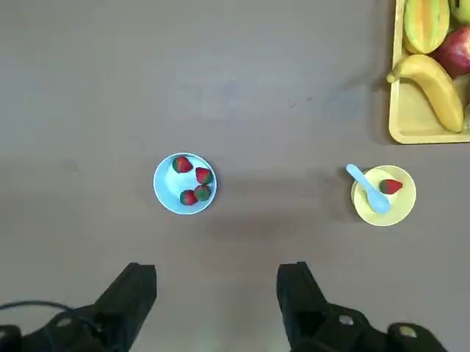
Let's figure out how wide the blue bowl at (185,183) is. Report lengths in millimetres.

Roughly 121 mm.

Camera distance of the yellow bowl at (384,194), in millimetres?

Roughly 570 mm.

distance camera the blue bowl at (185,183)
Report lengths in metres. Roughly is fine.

Roughly 0.58 m.

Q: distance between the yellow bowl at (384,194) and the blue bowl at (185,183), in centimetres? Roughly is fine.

Roughly 40 cm.

